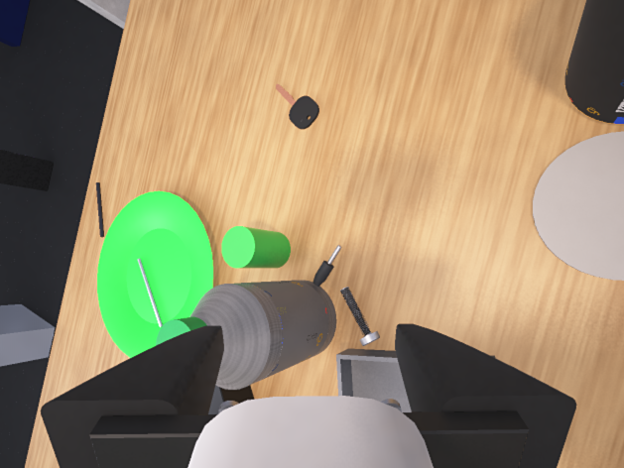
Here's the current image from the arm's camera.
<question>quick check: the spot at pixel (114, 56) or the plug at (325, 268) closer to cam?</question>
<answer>The plug at (325, 268).</answer>
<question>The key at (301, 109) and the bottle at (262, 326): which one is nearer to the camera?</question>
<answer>The bottle.</answer>
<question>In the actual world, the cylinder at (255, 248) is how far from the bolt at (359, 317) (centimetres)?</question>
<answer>9.6 cm.</answer>
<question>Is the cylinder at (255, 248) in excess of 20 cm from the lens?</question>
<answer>Yes.</answer>
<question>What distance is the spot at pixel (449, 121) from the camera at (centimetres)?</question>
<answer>27.0 cm.</answer>
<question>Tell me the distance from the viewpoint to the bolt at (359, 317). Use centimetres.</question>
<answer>27.9 cm.</answer>
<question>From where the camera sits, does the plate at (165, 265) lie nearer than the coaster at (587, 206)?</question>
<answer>No.</answer>
